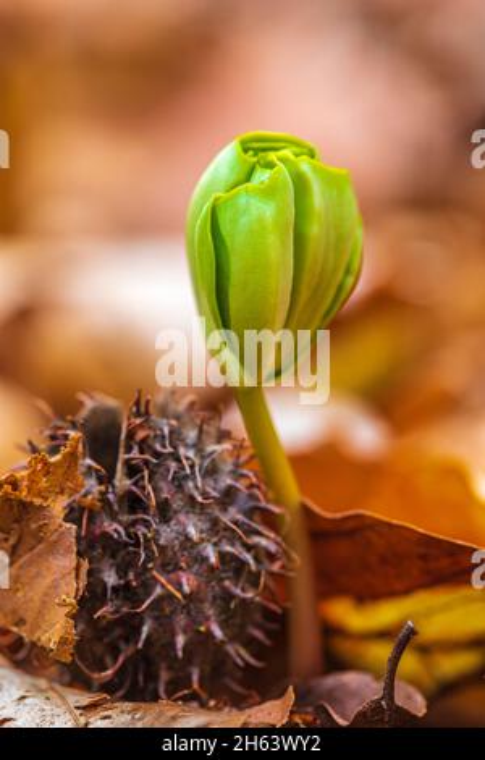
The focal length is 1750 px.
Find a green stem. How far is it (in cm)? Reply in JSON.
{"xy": [295, 531], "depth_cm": 14.4}
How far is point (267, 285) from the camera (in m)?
0.130
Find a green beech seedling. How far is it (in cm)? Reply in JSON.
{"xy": [274, 283], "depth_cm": 13.1}
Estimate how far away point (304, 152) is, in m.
0.132
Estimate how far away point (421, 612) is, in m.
0.151
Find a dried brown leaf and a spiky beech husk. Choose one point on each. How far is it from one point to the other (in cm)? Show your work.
Dried brown leaf: at (382, 555), depth ~ 14.7 cm
Spiky beech husk: at (168, 552), depth ~ 13.5 cm
Gap in the image plane ~ 1.7 cm
Depth gap = 14.7 - 13.5 = 1.2 cm
Total distance = sqrt(gap in the image plane**2 + depth gap**2) = sqrt(1.7**2 + 1.2**2) = 2.1 cm
